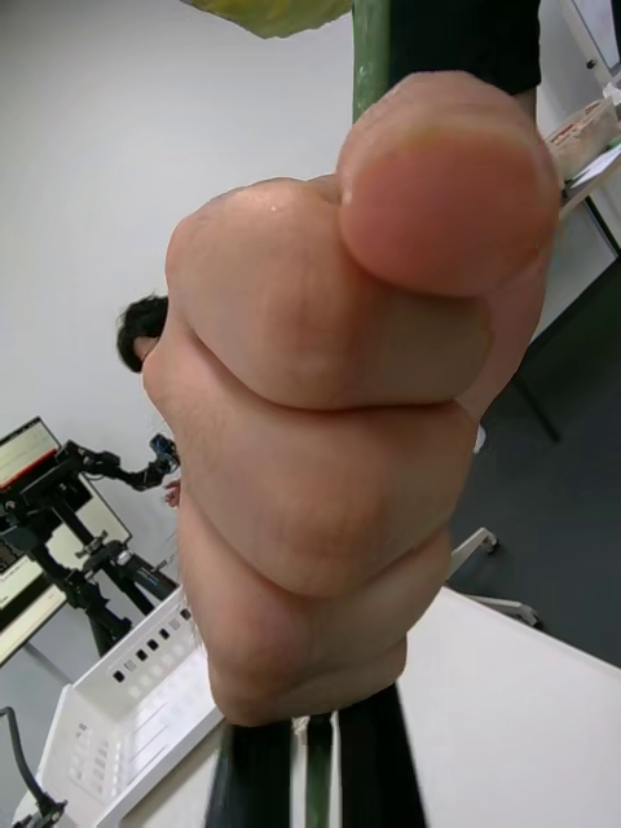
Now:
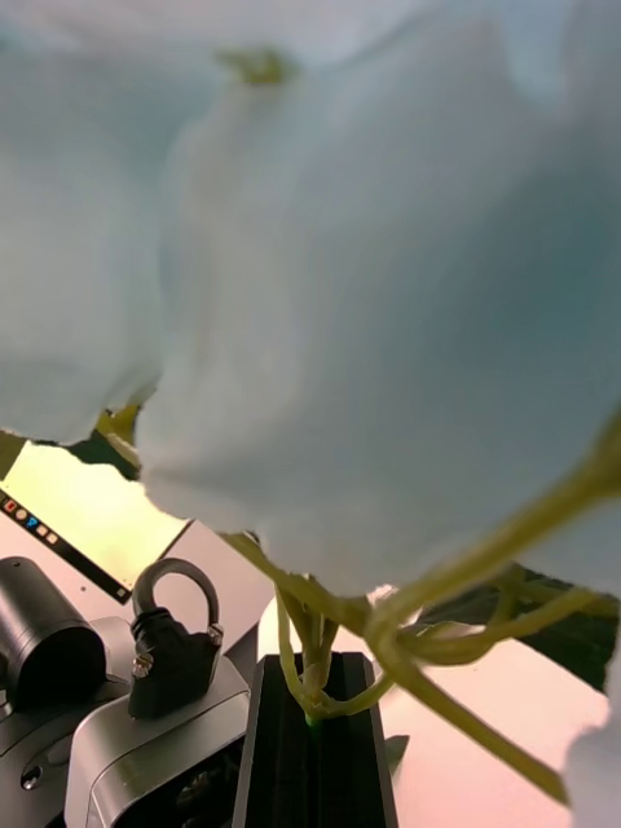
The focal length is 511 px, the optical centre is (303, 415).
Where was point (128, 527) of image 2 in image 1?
out of view
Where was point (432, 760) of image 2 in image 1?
out of view
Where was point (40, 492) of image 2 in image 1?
out of view
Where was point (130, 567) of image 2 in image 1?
out of view
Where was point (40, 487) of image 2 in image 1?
out of view
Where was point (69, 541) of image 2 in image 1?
out of view
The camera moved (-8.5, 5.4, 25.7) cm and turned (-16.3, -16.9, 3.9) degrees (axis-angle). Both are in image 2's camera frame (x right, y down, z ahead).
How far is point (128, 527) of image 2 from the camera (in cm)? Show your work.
Same point in image 1: out of view, so can't triangulate
Estimated depth ≈ 171.1 cm
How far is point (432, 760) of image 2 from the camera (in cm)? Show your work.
Same point in image 1: out of view, so can't triangulate
Estimated depth ≈ 44.3 cm
